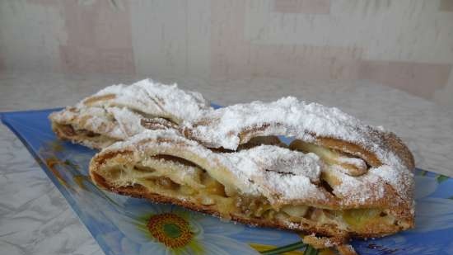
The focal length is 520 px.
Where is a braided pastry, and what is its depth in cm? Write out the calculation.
Pixel: (123, 112)
Opposite edges: (53, 127), (201, 96)
Size in the image = sqrt((201 - 53)^2 + (127 - 96)^2) = 151 px
True size ≈ 8.5 cm
Distance = focal length * true size / size in the image = 520 * 8.5 / 151 = 29.3 cm
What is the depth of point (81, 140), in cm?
28.5
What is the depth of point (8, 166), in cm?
27.4
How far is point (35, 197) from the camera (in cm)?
24.6
